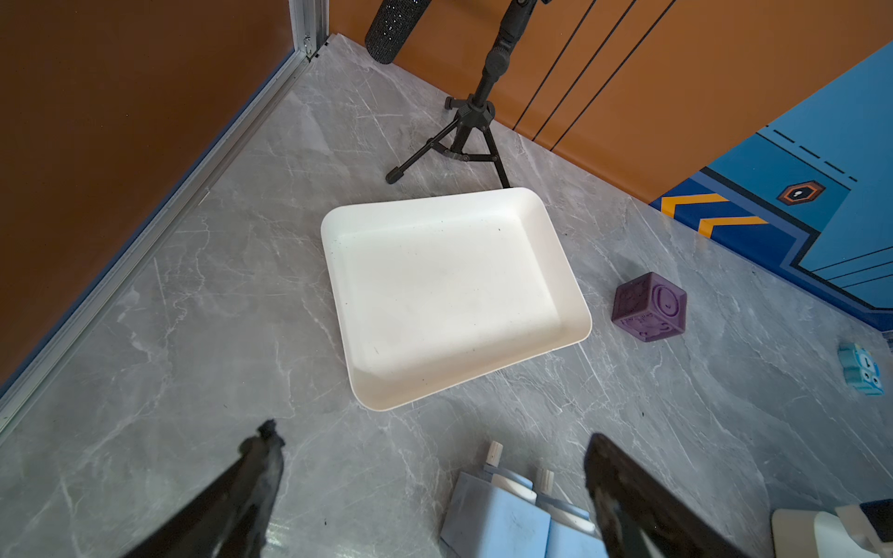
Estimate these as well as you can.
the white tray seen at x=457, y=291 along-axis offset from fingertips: 25 cm
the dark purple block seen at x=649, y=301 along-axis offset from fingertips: 26 cm
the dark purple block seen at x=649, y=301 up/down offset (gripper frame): down 11 cm
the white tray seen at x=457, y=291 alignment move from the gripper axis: right 2 cm / down 9 cm
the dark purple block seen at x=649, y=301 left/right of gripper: right
